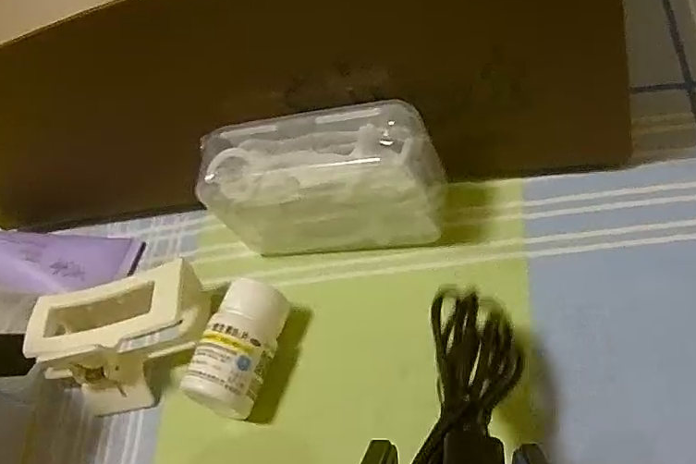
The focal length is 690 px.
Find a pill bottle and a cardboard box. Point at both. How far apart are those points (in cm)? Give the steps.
Pill bottle: pixel (235, 348), depth ≈ 23.6 cm
Cardboard box: pixel (290, 61), depth ≈ 22.1 cm
Offset in the image plane ≈ 10.1 cm
Depth offset = 23.6 - 22.1 = 1.5 cm
Total distance = sqrt(offset in the image plane^2 + depth offset^2) = sqrt(10.1^2 + 1.5^2) = 10.2 cm
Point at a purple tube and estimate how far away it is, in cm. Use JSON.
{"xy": [40, 261], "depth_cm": 29.6}
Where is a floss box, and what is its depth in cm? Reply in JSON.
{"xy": [323, 176], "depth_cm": 24.0}
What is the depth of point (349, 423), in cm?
23.9
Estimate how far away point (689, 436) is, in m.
0.208
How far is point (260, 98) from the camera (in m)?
0.237
